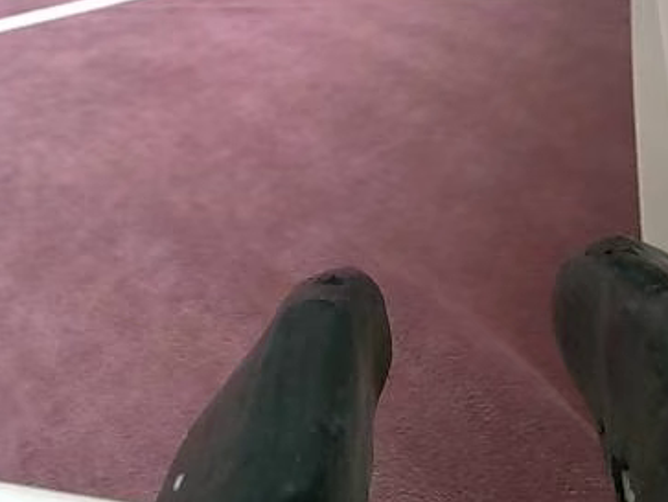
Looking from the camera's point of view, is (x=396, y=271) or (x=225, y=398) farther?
(x=396, y=271)

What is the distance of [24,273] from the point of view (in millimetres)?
310

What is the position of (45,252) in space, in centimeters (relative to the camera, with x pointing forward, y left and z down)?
(31.9, 11.8, 0.0)

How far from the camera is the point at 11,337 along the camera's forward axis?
0.921ft

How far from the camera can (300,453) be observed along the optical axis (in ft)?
0.202

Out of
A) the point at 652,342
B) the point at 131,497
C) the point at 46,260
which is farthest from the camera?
the point at 46,260

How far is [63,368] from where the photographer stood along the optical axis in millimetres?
265

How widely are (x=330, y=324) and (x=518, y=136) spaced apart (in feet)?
0.954

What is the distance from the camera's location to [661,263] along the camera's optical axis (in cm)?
7.7

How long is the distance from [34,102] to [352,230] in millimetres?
229

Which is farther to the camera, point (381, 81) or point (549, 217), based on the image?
point (381, 81)

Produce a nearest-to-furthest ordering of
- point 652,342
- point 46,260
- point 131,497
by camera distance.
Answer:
1. point 652,342
2. point 131,497
3. point 46,260

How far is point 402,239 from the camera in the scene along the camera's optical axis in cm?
29.5

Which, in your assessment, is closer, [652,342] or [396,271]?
[652,342]

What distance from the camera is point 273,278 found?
0.947 feet

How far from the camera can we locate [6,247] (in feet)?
1.070

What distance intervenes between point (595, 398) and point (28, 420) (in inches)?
8.28

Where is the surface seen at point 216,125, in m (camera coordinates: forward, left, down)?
(0.391, 0.060, -0.065)

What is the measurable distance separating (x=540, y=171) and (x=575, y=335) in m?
0.244

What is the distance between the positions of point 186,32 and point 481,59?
0.662 ft

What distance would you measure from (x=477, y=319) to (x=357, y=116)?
16.4 cm

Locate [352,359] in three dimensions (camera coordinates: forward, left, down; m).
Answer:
(0.073, -0.002, 0.010)

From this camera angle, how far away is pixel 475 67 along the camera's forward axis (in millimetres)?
413
